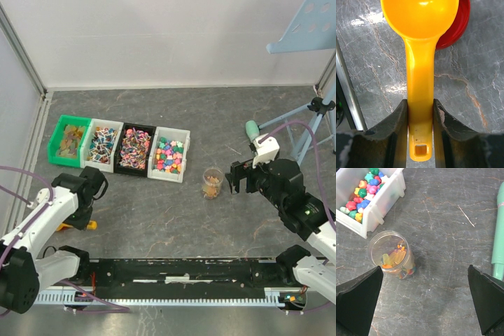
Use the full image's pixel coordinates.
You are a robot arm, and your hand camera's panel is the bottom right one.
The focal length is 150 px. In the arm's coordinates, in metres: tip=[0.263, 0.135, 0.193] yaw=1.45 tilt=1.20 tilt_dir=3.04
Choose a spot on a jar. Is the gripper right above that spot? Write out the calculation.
Jar: pixel (390, 253)
Going straight down, the gripper lands at: (429, 286)
Offset right in the image ≈ -0.059 m
Offset up in the image ≈ 0.043 m
Image right, in the arm's axes = (cos(yaw), sin(yaw)) = (cos(1.45), sin(1.45)) = (0.121, 0.993)
Image up, in the arm's axes = (-sin(yaw), cos(yaw)) = (-0.993, 0.121)
Move = offset right * image right + offset up * image up = -0.059 * (0.121, 0.993) + 0.043 * (-0.993, 0.121) = (-0.050, -0.053) m
New position = tip + move = (0.263, 0.135) + (-0.050, -0.053) = (0.213, 0.082) m
Length of the move = sqrt((-0.050)^2 + (-0.053)^2) = 0.073 m
Lined up (within 0.02 m)? 0.073 >= 0.02, so no
